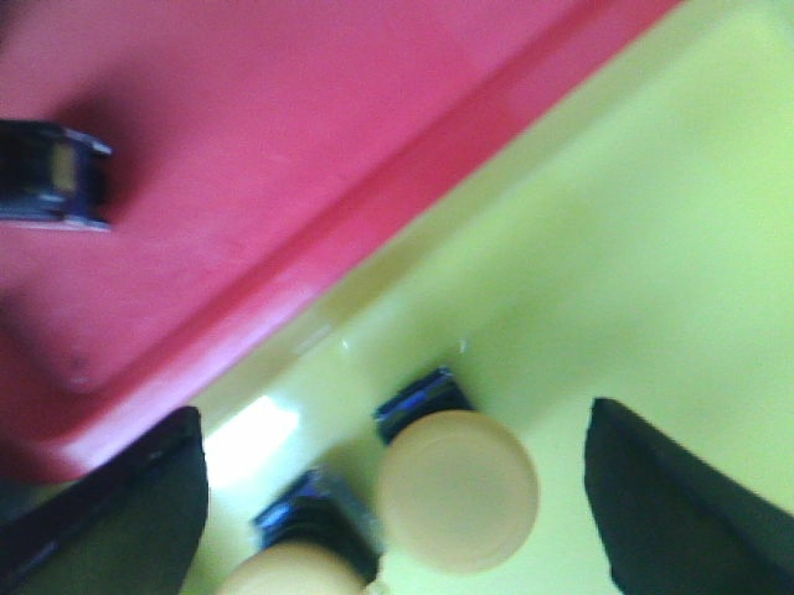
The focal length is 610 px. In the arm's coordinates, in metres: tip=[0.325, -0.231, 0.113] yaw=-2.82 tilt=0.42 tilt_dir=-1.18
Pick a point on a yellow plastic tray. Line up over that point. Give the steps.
Yellow plastic tray: pixel (613, 259)
Spot straight below the gripper: (411, 424)
Offset right in the image: about 0.072 m
Offset up in the image: about 0.045 m
Image right, in the arm's axes = (cos(yaw), sin(yaw)) = (cos(-2.82), sin(-2.82)) = (-0.949, -0.316)
Image up, in the arm's axes = (-sin(yaw), cos(yaw)) = (0.316, -0.949)
Move = offset right * image right + offset up * image up = 0.072 * (-0.949, -0.316) + 0.045 * (0.316, -0.949) = (-0.054, -0.065) m
Goal = tip + move = (0.325, -0.231) + (-0.054, -0.065) = (0.271, -0.296) m
Length of the move = sqrt((-0.054)^2 + (-0.065)^2) = 0.085 m
Lined up before moving (within 0.02 m)? 0.085 >= 0.02, so no
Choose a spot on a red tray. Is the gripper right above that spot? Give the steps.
Red tray: pixel (282, 133)
Spot straight below the gripper: (411, 424)
Offset right in the image: about -0.045 m
Offset up in the image: about 0.093 m
Image right, in the arm's axes = (cos(yaw), sin(yaw)) = (cos(-2.82), sin(-2.82)) = (-0.949, -0.316)
Image up, in the arm's axes = (-sin(yaw), cos(yaw)) = (0.316, -0.949)
Move = offset right * image right + offset up * image up = -0.045 * (-0.949, -0.316) + 0.093 * (0.316, -0.949) = (0.072, -0.074) m
Goal = tip + move = (0.325, -0.231) + (0.072, -0.074) = (0.397, -0.305) m
Length of the move = sqrt(0.072^2 + (-0.074)^2) = 0.103 m
Lined up (within 0.02 m)? 0.103 >= 0.02, so no
